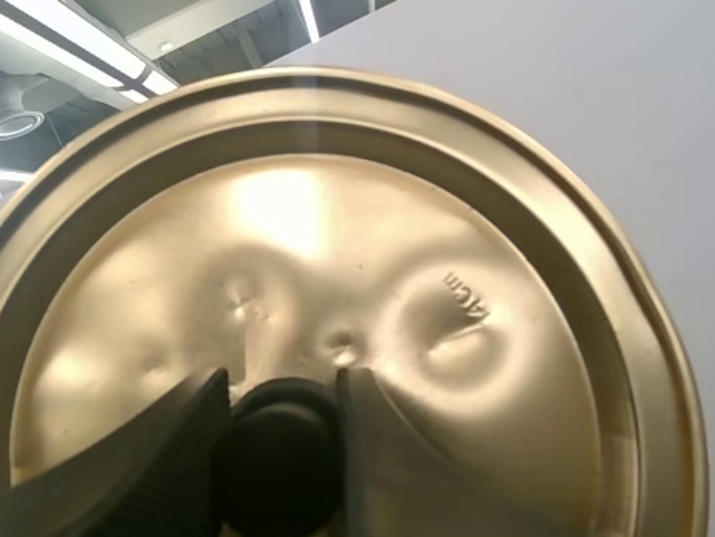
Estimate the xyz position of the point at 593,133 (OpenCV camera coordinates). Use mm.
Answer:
(84, -48, 213)

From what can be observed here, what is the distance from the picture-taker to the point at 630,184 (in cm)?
21.0

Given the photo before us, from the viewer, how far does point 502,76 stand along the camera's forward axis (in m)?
0.219

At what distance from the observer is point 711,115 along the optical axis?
0.690 feet

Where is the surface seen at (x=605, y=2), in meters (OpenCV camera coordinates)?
(0.092, -0.099, 0.219)

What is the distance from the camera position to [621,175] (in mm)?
210

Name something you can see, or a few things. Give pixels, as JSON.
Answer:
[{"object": "golden lid", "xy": [308, 229]}]

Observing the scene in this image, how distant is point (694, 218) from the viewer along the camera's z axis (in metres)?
0.206

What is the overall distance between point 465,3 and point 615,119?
0.070 m

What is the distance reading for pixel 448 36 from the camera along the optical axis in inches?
8.71

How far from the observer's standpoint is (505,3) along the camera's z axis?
221 millimetres

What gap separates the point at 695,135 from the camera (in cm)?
21.0
